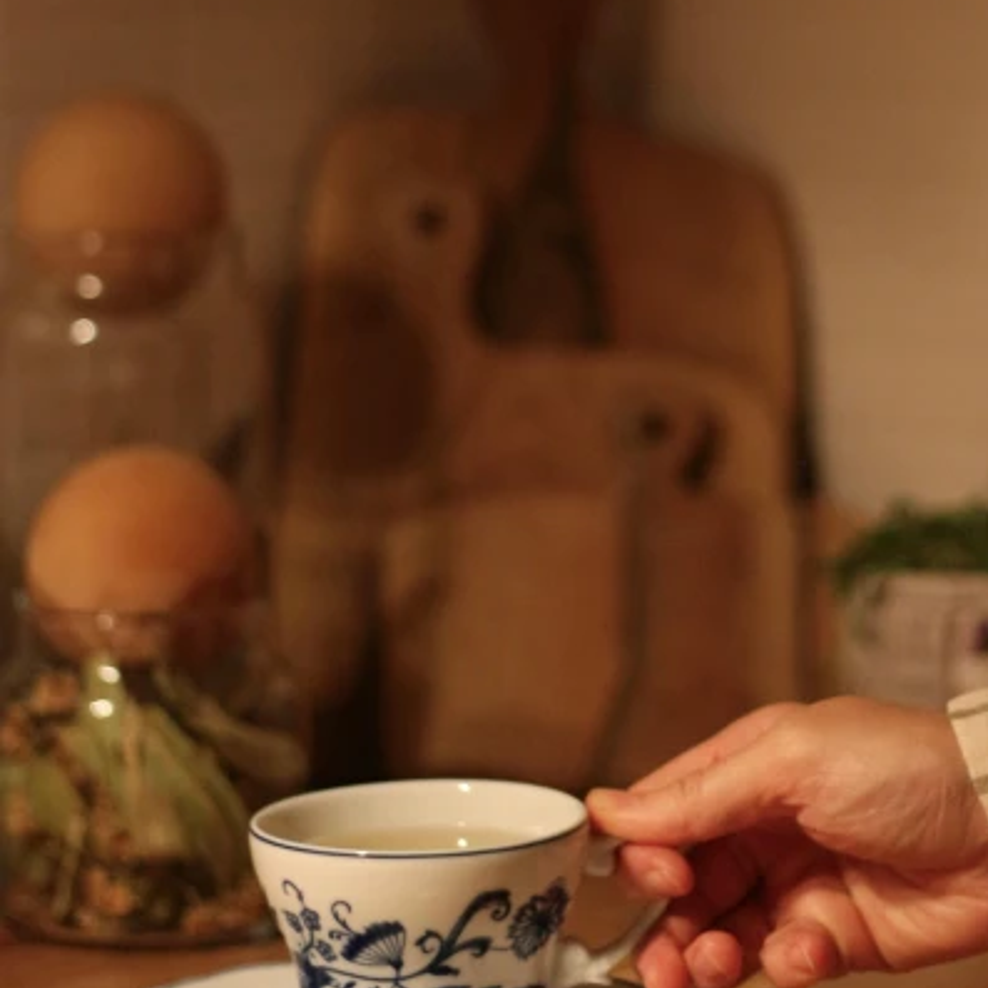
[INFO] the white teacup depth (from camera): 4 ft
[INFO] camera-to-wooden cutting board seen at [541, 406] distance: 5 ft
